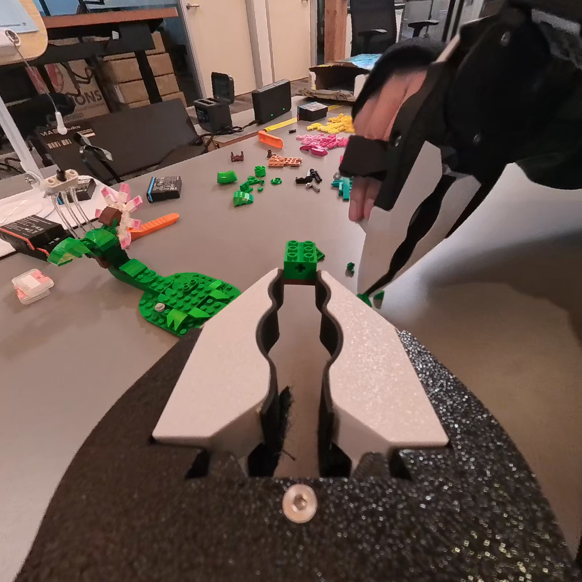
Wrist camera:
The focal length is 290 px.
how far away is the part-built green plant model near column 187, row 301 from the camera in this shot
23.6 centimeters
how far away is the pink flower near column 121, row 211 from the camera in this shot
26.7 centimeters
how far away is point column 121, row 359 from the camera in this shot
21.2 centimeters
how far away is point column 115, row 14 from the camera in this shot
128.9 centimeters
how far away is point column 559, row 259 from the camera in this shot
26.0 centimeters
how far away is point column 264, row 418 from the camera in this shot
7.0 centimeters
